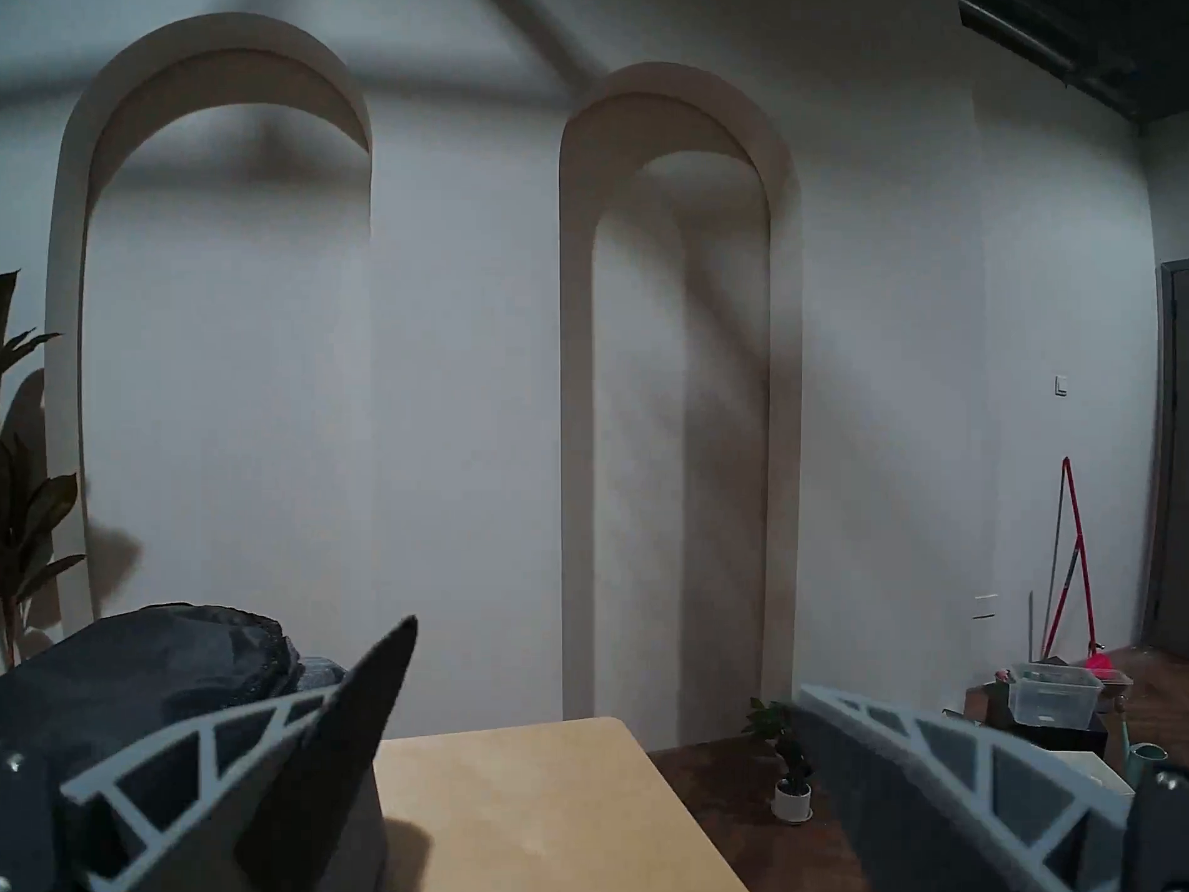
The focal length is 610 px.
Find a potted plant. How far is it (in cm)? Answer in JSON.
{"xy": [770, 720], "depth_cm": 180.6}
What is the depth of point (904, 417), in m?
2.011
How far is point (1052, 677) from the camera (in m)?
1.846
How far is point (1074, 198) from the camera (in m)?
2.491
